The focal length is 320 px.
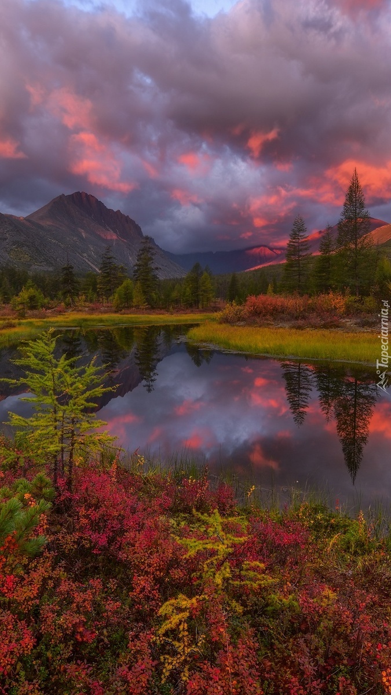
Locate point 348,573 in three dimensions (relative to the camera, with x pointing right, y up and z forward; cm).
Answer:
(223, -329, 462)

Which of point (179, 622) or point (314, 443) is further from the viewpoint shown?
point (314, 443)

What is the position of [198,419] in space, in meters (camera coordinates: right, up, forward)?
(0.12, -3.09, 13.70)

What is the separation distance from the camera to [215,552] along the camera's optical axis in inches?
170

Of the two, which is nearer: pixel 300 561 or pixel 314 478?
pixel 300 561

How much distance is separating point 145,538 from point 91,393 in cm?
245

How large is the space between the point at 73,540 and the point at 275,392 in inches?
555

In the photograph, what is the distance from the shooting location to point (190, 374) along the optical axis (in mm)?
22453

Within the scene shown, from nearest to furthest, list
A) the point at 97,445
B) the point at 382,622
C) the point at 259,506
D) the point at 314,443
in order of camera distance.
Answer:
the point at 382,622, the point at 97,445, the point at 259,506, the point at 314,443

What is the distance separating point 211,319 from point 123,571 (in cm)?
6096

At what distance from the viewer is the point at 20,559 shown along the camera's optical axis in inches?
133

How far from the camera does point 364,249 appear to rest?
48.4m

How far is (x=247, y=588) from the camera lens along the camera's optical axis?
3.77m

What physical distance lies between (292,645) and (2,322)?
51215 mm

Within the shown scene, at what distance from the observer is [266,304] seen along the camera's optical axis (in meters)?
41.3

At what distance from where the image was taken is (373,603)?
396 centimetres

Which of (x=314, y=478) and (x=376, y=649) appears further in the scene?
(x=314, y=478)

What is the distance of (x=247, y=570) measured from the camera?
13.3ft

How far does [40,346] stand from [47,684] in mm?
4313

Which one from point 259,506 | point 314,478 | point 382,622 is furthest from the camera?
point 314,478

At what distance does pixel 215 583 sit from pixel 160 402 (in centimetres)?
1309

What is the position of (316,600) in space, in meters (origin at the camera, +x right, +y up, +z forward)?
(1.32, -2.75, 3.45)

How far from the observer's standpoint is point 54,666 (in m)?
2.85
